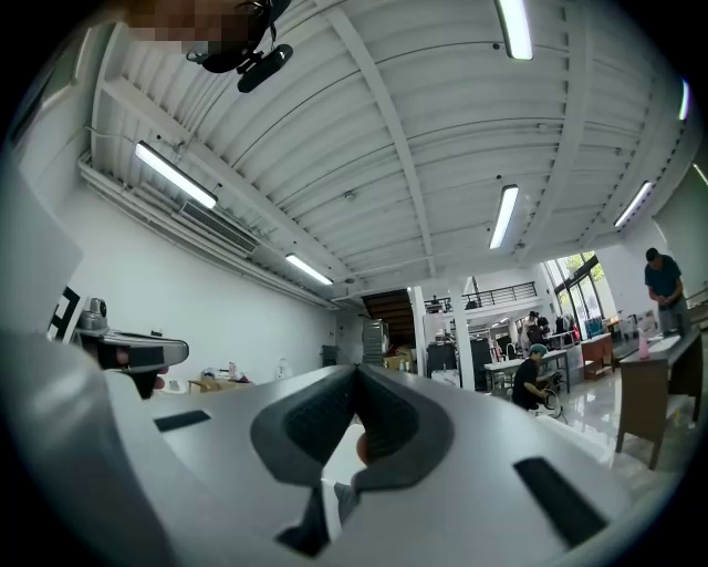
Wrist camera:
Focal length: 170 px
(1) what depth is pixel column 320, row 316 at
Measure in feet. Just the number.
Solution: 15.9
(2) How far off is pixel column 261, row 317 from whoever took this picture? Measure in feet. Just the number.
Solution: 10.3
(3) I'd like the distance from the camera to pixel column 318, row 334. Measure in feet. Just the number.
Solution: 15.1
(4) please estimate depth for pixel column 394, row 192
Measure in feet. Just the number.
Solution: 6.0
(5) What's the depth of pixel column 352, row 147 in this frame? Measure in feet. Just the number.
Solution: 4.4
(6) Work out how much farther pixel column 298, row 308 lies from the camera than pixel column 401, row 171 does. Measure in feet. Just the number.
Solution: 8.4
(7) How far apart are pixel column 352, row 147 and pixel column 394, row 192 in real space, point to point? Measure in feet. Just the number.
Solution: 2.4
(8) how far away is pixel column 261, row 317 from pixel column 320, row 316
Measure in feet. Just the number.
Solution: 6.4
